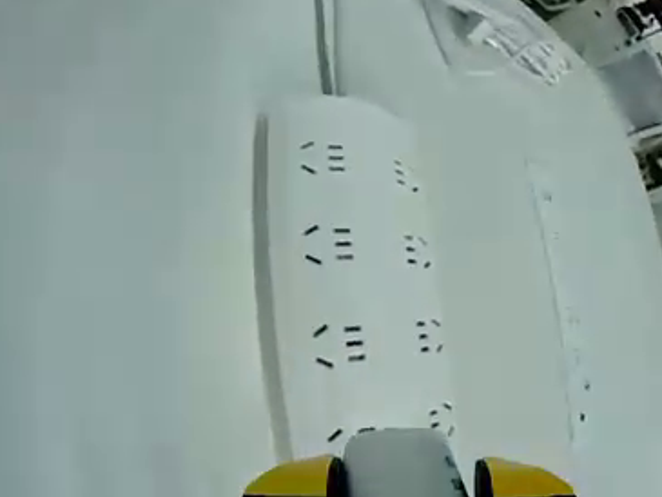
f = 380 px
What's the distance from my viewpoint to the charger at <407, 492>? Answer in centimeters. Use a full sentence.
=> From the lens, the charger at <407, 492> is about 8.1 centimeters away.
am i right that the power strip at <360, 291> is further from camera than pixel <541, 173>
Yes or no?
=> no
Pixel <205, 178> is how far from the camera? Answer in centimeters. Use a full sentence.
=> In camera coordinates, pixel <205, 178> has a depth of 17.7 centimeters.
